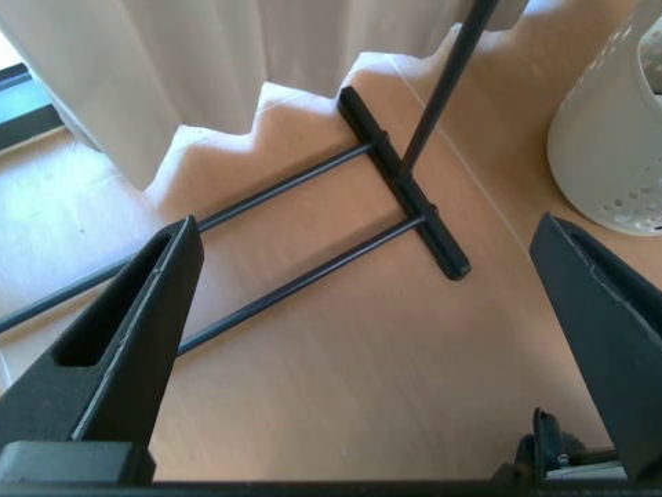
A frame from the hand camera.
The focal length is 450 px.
the spot at pixel (320, 83) camera depth: 784 mm
measured depth of the spot at pixel (626, 195): 683 mm
sensor-to-spot at pixel (468, 358) distance: 717 mm
depth offset the spot at pixel (243, 176) relative to the spot at pixel (644, 185): 155 mm
lens-to-spot at pixel (444, 170) distance: 817 mm
